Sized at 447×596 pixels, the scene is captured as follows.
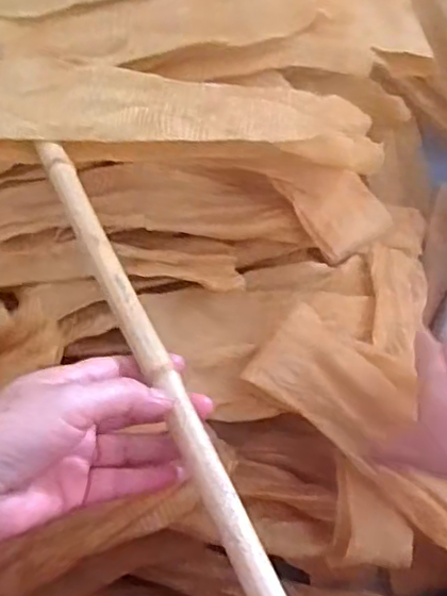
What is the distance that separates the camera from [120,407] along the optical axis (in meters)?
0.316

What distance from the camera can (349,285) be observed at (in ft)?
2.133

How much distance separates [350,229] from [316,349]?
0.367ft

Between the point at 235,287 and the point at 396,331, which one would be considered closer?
the point at 235,287

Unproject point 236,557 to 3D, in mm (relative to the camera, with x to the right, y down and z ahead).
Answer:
(6, 126, 300)

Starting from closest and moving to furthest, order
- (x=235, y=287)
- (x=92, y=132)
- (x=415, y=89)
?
(x=92, y=132), (x=235, y=287), (x=415, y=89)

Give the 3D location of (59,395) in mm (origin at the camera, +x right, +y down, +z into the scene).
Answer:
(-76, 46, 298)

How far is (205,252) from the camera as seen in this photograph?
22.16 inches

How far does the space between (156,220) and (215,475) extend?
0.268 metres

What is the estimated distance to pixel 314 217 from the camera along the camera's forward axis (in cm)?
55.9

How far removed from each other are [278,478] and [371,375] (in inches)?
5.14

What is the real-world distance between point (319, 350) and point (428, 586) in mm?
315

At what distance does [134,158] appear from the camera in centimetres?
54.5

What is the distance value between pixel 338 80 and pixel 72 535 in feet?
1.756

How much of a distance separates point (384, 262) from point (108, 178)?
307 mm

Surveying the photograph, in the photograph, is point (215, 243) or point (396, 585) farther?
point (396, 585)

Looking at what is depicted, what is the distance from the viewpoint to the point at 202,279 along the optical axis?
0.553 m

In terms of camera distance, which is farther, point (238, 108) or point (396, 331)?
point (396, 331)

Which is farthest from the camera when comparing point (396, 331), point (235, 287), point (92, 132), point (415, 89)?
point (415, 89)

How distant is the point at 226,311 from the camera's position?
1.819 feet

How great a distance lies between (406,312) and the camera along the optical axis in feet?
2.145

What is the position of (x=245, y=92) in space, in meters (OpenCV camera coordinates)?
(0.017, -0.149, 0.517)

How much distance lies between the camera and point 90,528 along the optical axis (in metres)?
0.498
